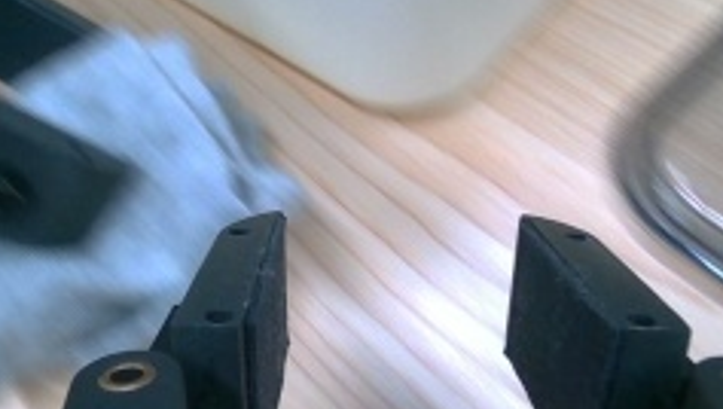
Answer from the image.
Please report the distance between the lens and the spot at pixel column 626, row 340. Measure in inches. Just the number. 3
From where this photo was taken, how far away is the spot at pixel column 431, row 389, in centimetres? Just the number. 14
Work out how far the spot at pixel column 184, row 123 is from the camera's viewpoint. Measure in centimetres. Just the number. 15
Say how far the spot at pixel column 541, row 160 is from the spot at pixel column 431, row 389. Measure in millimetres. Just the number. 66
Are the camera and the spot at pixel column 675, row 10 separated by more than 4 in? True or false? True
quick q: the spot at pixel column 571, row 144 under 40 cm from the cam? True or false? True
